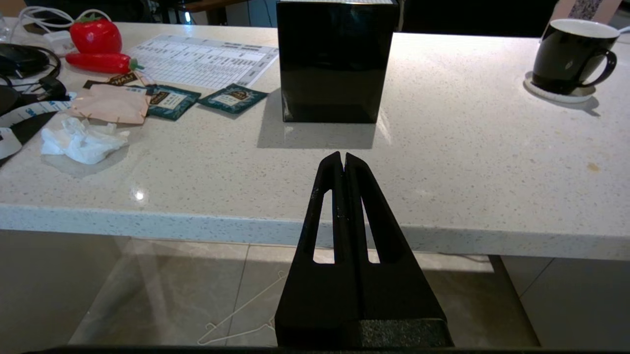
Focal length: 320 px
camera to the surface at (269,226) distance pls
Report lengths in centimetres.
~32.8 cm

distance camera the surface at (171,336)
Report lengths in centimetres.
~106.4 cm

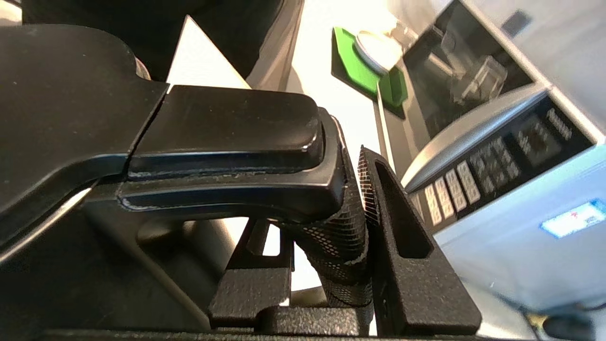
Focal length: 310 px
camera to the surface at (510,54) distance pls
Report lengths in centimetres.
~39.9 cm

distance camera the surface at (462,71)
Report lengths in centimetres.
~48.1 cm

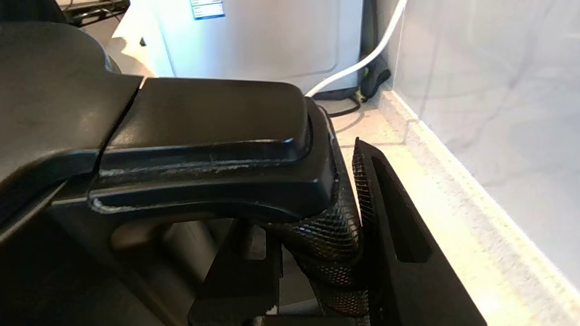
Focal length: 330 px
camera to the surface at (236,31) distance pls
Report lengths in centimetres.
~51.3 cm

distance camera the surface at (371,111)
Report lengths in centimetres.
~60.4 cm

